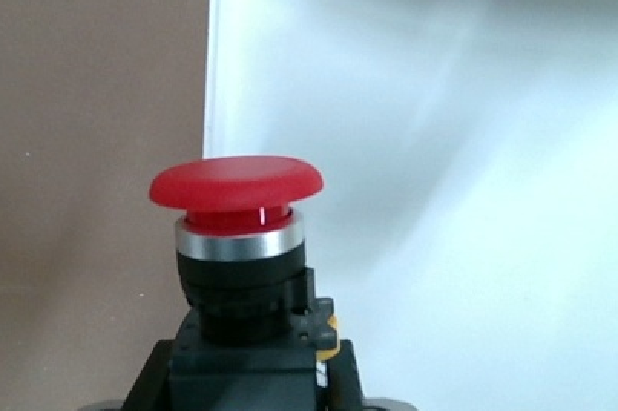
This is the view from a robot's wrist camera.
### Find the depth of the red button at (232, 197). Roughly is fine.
Roughly 0.13 meters

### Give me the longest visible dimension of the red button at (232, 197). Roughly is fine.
Roughly 0.04 meters

